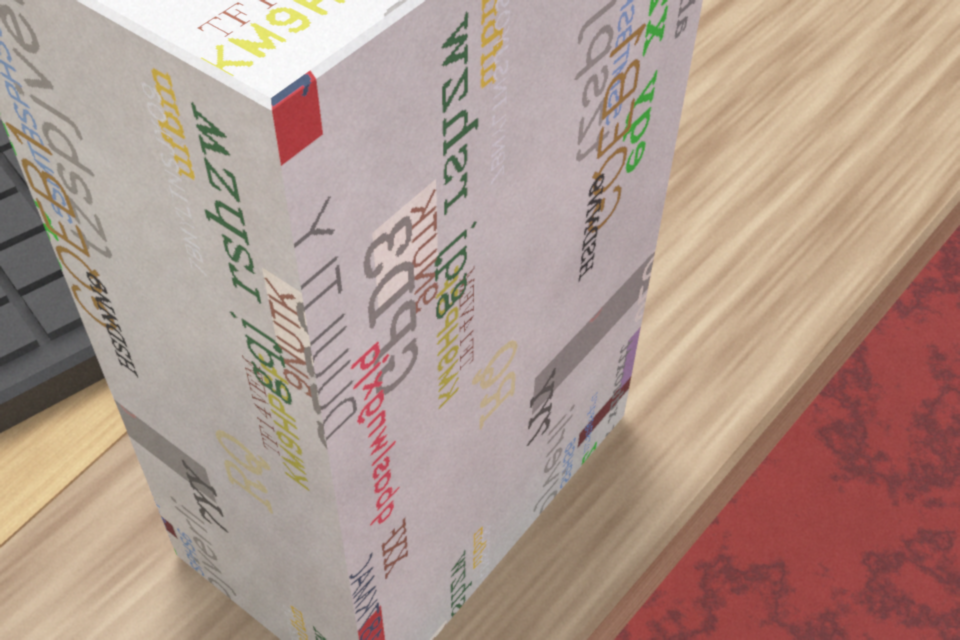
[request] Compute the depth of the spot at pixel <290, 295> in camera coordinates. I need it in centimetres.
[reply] 14.4
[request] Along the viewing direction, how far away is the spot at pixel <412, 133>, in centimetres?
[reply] 14.4
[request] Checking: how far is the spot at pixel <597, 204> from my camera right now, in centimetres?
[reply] 20.9
